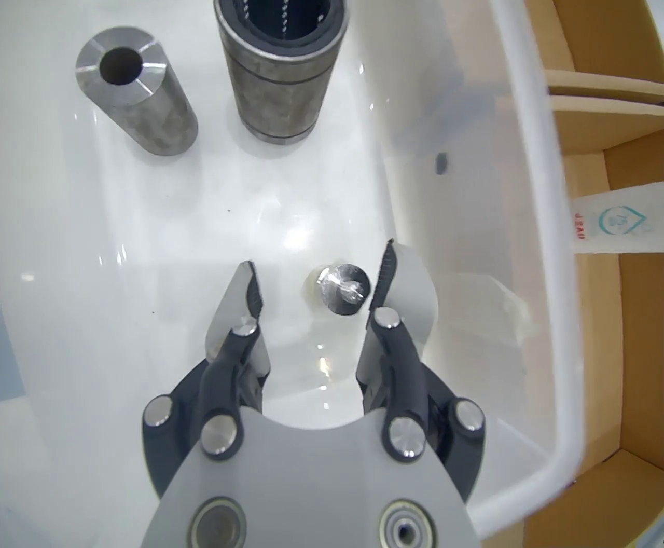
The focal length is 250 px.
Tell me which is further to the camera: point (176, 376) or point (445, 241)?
point (176, 376)

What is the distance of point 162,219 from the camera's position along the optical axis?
14.4cm

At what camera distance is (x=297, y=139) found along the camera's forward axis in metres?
0.15

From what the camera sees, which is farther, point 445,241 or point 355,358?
point 355,358

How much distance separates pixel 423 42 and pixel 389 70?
1.33 inches

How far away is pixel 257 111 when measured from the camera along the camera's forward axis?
0.401 feet

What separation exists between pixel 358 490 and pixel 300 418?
0.416 feet

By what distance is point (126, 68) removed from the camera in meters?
0.10

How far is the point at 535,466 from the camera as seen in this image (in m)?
0.08

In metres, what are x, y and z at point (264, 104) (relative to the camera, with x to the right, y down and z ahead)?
(-0.026, -0.075, 0.113)

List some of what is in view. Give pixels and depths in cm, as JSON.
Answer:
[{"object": "plug", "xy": [341, 294], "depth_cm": 12.1}]

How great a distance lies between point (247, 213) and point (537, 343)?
154 mm

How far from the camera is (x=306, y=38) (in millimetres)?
87

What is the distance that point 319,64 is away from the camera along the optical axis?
0.09m

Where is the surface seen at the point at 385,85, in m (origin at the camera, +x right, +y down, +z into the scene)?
(0.039, -0.110, 0.147)

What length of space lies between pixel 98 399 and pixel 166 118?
0.16 meters

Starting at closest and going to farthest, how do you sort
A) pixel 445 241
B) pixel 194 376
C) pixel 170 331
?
1. pixel 194 376
2. pixel 445 241
3. pixel 170 331

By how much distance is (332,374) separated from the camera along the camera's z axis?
0.537 feet
